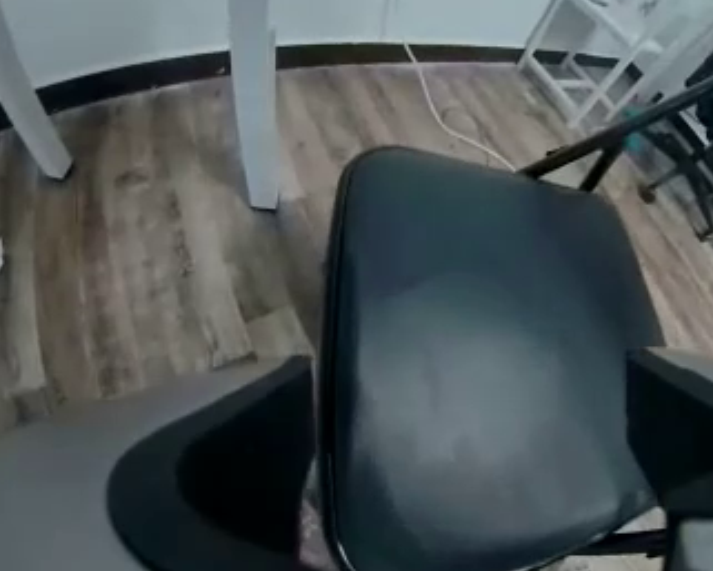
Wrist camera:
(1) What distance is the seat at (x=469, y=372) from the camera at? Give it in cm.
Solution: Roughly 26 centimetres.
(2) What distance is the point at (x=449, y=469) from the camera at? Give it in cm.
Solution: Roughly 23 centimetres.
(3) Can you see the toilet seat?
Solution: No.
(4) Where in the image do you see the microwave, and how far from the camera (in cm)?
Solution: Microwave not visible.
